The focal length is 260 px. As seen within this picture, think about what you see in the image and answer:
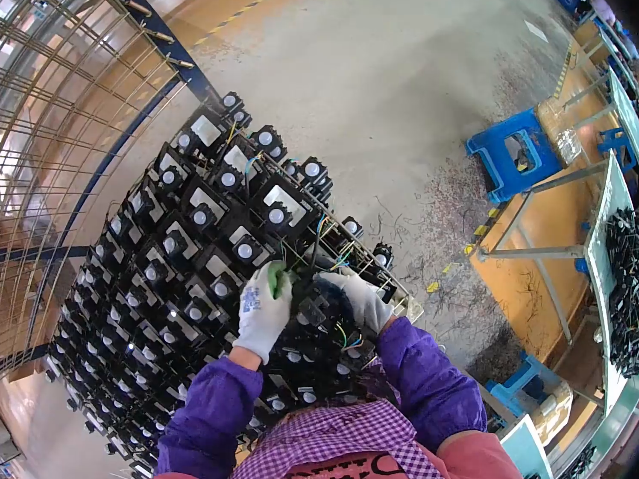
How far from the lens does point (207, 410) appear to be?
0.266 m

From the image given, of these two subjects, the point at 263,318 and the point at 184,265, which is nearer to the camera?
the point at 263,318

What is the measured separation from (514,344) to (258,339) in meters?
1.687

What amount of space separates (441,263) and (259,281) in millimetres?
1129

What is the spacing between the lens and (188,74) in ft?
1.340

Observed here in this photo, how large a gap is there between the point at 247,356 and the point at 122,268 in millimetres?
388

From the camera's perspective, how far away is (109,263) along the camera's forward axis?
1.477 ft

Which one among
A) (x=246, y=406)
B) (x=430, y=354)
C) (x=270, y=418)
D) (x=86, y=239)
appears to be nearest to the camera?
(x=246, y=406)

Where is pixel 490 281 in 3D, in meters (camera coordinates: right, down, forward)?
(0.964, 0.222, 1.237)

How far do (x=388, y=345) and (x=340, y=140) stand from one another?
1.102m

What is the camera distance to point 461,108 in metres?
1.334

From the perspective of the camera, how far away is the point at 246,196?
18.79 inches

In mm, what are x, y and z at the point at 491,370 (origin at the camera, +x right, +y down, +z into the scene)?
(1091, 773, 1219)

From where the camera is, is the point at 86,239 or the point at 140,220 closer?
the point at 140,220

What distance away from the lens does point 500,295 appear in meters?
1.227

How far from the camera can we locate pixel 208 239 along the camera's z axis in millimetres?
470

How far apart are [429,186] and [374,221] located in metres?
0.358

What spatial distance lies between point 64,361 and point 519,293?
215.5 centimetres

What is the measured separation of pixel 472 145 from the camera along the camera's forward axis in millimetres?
1197

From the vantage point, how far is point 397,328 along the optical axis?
0.378 m

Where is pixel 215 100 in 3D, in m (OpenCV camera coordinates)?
(-0.218, -0.309, 0.488)

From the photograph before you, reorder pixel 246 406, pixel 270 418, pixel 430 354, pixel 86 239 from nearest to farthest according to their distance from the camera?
1. pixel 246 406
2. pixel 430 354
3. pixel 270 418
4. pixel 86 239
